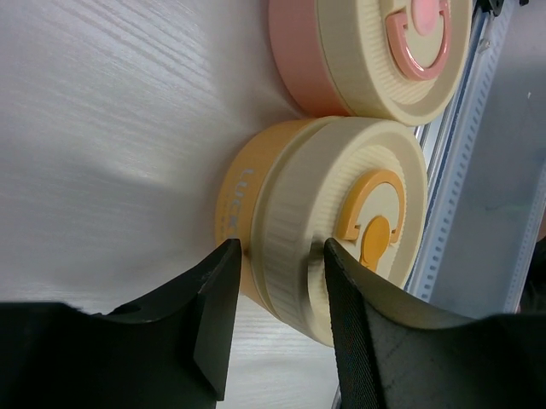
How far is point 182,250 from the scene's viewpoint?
0.170 meters

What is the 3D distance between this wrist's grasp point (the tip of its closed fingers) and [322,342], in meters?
0.047

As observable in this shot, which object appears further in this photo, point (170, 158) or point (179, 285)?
point (170, 158)

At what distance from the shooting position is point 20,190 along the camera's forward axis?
0.122 meters

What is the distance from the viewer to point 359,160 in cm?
15.0

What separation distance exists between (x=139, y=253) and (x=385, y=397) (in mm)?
125

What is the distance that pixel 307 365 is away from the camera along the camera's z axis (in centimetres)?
25.8

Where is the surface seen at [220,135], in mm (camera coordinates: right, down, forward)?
(-30, -36, 174)

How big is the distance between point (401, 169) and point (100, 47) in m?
0.152

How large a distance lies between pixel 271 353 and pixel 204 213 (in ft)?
0.381

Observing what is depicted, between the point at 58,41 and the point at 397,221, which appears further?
the point at 397,221

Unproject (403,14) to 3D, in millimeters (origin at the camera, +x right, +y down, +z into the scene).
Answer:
(59, -90, 156)

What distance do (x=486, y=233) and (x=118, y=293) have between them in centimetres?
50.1

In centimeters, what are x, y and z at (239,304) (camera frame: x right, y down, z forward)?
(-2.3, 6.0, 20.1)

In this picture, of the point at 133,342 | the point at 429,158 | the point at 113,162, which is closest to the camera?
the point at 133,342

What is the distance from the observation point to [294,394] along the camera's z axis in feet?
0.831

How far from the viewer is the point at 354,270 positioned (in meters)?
0.104

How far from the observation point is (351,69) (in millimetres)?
155

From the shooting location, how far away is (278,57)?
0.595ft

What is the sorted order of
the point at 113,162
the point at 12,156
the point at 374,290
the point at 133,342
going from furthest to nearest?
the point at 113,162
the point at 12,156
the point at 374,290
the point at 133,342

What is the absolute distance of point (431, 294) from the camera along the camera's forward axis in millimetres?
385

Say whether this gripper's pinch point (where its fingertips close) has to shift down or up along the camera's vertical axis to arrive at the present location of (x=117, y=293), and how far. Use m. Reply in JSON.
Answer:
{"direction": "down", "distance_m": 0.022}

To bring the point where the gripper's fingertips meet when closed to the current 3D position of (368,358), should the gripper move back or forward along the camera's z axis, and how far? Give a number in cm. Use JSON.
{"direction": "back", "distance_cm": 7.9}

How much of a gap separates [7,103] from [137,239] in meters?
0.071

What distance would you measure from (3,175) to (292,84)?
0.458 ft

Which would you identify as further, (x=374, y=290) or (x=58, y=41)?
(x=58, y=41)

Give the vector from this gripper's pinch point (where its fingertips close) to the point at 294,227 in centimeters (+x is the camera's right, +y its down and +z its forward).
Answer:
(0.6, -1.0, -1.6)
